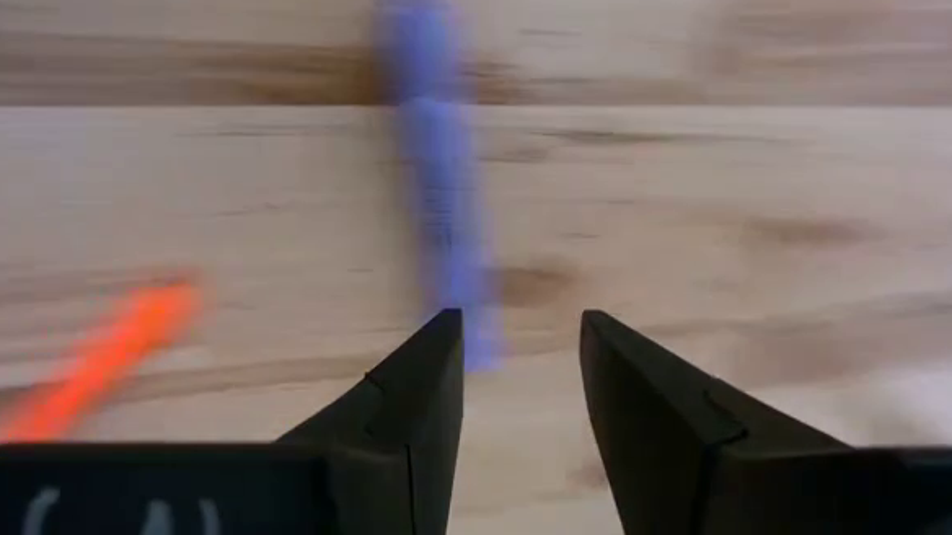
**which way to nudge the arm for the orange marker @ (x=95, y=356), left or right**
Left.

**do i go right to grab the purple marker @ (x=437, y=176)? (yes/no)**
No.

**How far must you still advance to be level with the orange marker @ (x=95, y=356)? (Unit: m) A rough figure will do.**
About 0.05 m.

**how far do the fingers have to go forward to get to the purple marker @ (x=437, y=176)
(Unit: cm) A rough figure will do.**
About 8 cm.

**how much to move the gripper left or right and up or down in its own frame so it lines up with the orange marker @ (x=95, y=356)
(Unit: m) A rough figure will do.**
0.14 m left, 0.04 m down.

